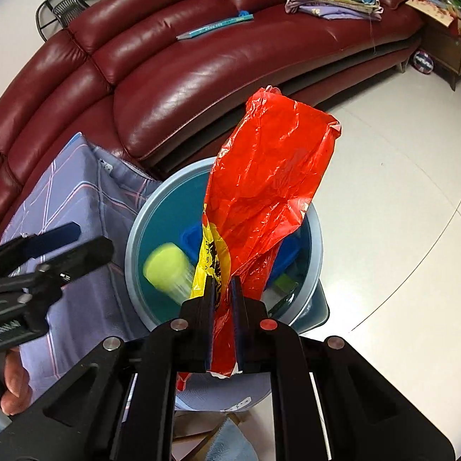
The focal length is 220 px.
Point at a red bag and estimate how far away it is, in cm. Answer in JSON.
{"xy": [267, 172], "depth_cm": 11.6}
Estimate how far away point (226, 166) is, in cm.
11.6
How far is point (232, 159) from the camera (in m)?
0.115
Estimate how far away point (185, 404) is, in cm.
16.1
